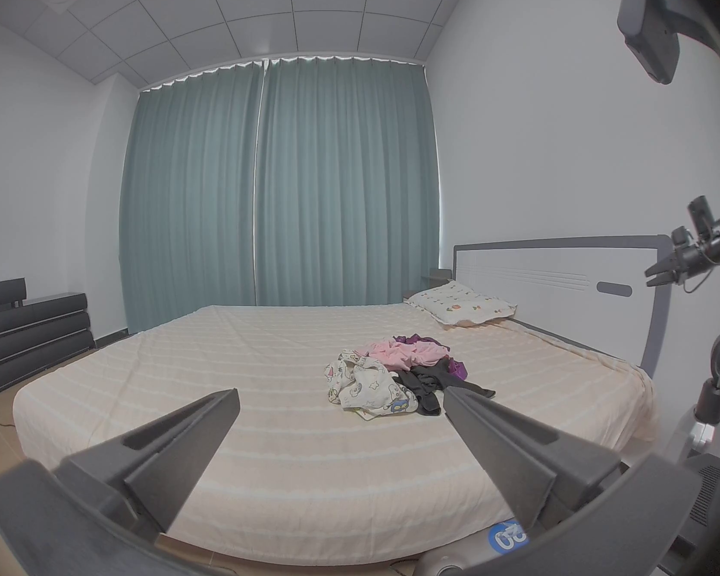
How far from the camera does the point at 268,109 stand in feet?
5.388

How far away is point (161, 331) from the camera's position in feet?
2.923

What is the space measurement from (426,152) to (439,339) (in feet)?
5.970

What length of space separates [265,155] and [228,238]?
0.829 meters

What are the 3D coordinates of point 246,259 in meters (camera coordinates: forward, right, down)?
(1.826, -1.004, -0.250)

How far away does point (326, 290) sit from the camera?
1967 mm

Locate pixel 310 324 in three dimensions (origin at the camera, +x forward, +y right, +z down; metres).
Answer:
(1.196, -0.268, 0.198)

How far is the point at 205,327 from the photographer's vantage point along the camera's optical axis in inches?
40.35

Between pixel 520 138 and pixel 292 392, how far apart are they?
1.581 meters

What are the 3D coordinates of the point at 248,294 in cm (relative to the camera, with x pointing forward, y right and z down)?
(187.1, -100.1, 6.4)

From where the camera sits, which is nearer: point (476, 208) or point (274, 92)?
point (476, 208)

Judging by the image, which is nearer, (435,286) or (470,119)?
(470,119)

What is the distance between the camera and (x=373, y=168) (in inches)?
73.84

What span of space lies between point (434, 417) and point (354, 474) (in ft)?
0.771

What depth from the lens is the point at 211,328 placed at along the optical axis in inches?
39.87

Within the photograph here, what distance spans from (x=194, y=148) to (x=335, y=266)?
5.993 ft

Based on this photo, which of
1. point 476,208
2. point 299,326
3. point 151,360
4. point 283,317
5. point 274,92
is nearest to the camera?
point 151,360

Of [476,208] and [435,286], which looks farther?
[435,286]

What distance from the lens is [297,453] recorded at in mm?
354

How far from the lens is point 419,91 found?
1.813 meters

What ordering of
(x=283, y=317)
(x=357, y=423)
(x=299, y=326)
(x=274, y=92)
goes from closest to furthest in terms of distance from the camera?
(x=357, y=423), (x=299, y=326), (x=283, y=317), (x=274, y=92)

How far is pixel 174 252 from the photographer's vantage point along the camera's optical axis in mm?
1724

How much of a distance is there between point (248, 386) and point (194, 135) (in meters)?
2.419
